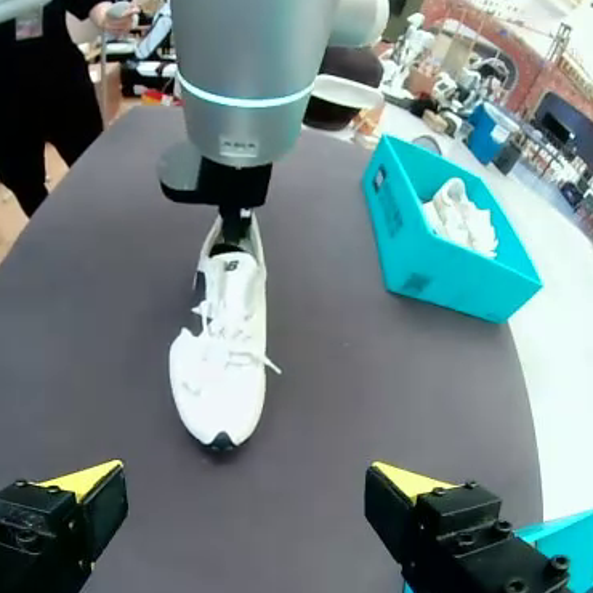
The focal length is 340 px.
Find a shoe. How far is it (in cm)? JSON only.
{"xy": [218, 359], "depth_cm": 34.3}
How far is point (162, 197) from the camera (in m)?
0.557
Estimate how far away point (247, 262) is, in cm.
36.6
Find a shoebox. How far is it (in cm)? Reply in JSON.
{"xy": [428, 268], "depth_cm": 47.1}
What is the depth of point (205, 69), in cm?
15.3
